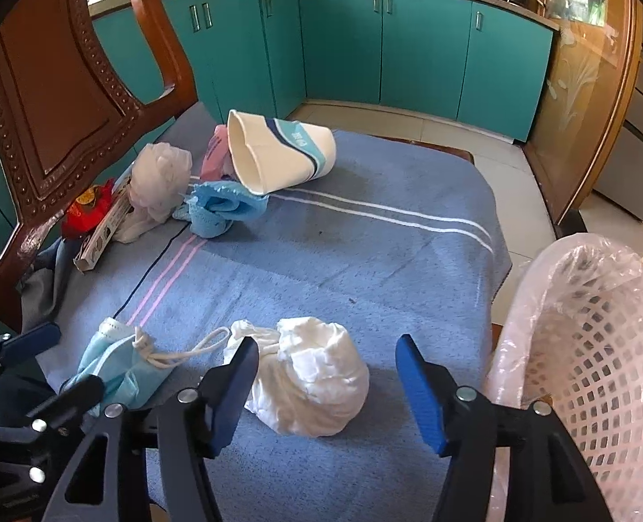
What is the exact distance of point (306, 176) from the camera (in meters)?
0.217

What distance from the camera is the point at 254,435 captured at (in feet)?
0.410

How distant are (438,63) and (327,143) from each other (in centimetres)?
128.1

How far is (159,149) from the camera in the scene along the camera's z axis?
8.15 inches

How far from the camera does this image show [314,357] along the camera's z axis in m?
0.097

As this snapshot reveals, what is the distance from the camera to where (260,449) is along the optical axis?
119 millimetres

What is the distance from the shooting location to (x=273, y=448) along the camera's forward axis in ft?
0.393

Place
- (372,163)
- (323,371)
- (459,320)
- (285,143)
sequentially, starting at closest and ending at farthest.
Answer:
1. (323,371)
2. (459,320)
3. (285,143)
4. (372,163)

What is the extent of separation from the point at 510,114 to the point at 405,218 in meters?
1.417

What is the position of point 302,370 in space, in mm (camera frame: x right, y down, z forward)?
(-7, 41, 97)

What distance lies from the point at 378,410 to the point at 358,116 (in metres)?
1.450

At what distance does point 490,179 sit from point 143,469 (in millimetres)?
1250

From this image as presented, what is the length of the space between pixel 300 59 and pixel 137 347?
1.541m

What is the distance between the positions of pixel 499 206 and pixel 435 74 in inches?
29.68

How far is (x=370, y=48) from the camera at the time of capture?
1.055 meters

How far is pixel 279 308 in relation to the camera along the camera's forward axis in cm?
17.5

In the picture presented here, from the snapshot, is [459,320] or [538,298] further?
[459,320]

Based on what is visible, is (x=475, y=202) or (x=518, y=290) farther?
(x=475, y=202)

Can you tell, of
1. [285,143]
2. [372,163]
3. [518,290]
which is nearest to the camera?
[518,290]

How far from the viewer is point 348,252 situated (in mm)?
199

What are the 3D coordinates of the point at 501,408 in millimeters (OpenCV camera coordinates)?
(57, 46, 64)

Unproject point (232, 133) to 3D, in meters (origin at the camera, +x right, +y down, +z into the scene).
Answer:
(-0.076, -0.108, 0.208)

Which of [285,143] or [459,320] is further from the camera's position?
[285,143]
